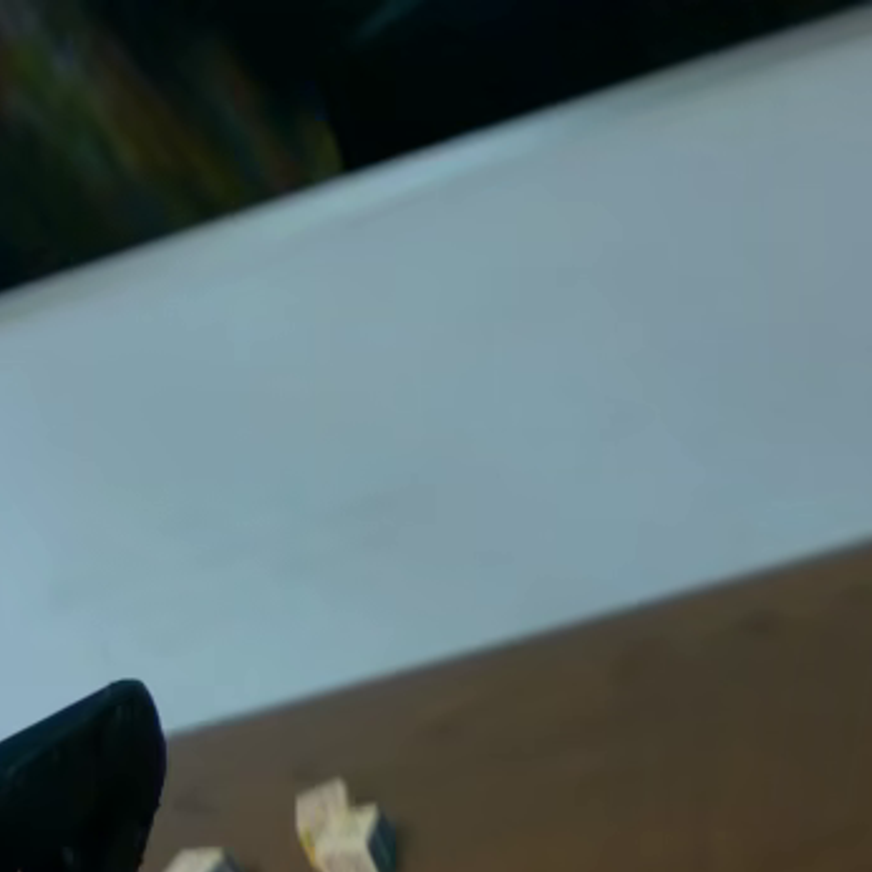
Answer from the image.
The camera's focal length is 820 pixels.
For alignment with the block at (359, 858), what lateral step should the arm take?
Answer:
left 10.2 cm
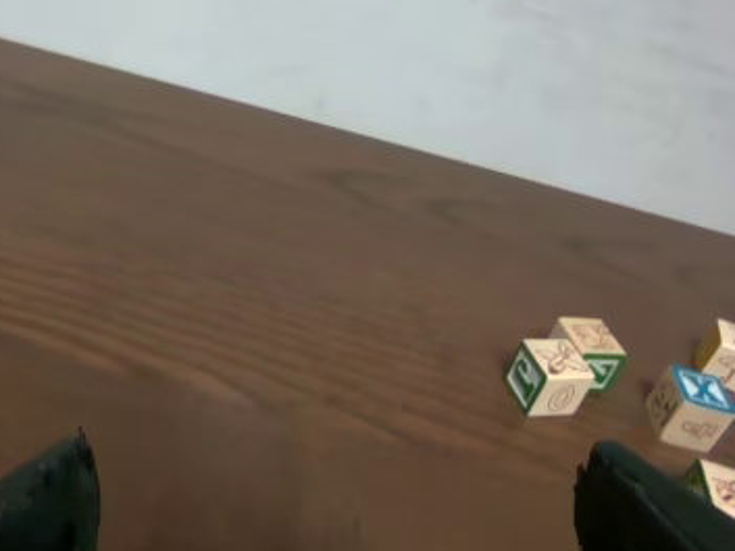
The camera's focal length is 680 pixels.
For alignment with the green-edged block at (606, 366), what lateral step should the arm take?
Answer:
right 14.6 cm
